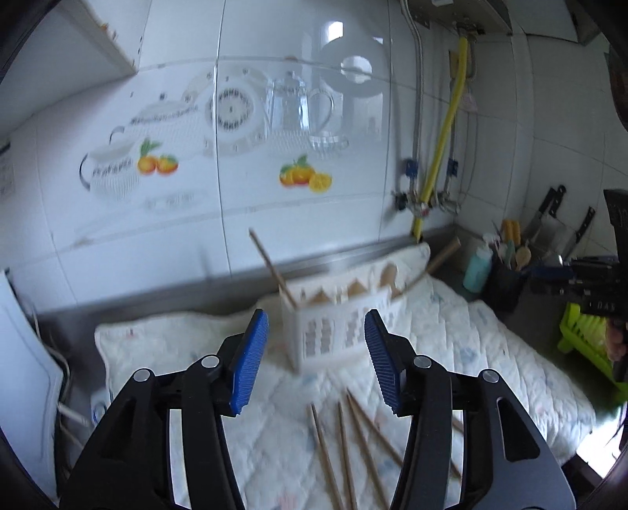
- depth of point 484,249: 52.4 centimeters
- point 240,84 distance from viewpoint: 28.2 centimeters
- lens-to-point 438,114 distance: 47.2 centimeters
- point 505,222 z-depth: 51.3 centimeters
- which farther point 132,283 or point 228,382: point 132,283
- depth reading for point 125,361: 30.7 centimeters
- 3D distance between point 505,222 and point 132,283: 86.9 centimeters
